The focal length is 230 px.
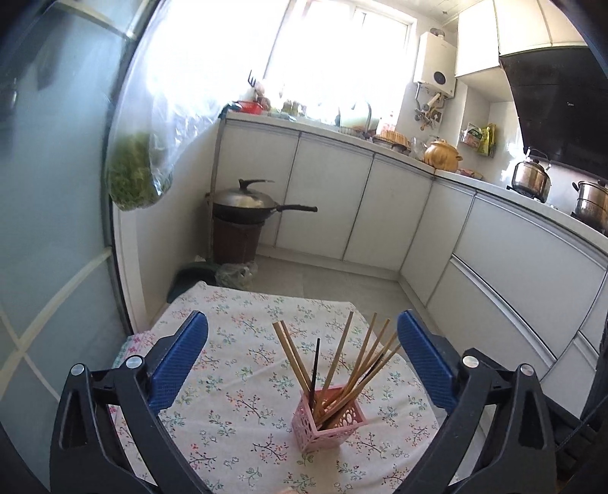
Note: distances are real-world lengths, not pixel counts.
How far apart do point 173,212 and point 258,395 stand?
0.700m

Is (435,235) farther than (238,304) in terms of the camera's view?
Yes

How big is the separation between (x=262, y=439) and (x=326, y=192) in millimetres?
1141

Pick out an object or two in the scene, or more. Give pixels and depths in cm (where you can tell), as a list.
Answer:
- black chopstick (315, 372)
- pink perforated holder (326, 416): 27.1 cm
- lidded wok (245, 201): 95.2 cm
- floral tablecloth (228, 379): 36.2 cm

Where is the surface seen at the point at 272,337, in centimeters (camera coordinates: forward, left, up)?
(48.6, 7.0, -19.5)

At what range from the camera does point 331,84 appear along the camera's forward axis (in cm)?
151.3

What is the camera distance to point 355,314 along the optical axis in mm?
637

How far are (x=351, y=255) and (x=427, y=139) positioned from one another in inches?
47.37

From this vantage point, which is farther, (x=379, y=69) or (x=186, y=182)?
(x=379, y=69)

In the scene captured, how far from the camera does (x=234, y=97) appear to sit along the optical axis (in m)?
1.070

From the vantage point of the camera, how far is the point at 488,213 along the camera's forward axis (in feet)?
2.472

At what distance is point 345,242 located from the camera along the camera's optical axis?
1355 millimetres

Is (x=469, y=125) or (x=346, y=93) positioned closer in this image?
(x=469, y=125)

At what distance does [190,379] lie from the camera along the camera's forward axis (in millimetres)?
337

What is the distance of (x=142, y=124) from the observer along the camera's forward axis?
0.201m

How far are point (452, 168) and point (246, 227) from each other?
1173 millimetres

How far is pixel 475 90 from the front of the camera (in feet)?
3.658

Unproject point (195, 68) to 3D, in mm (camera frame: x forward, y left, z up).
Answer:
(248, 164, 273)
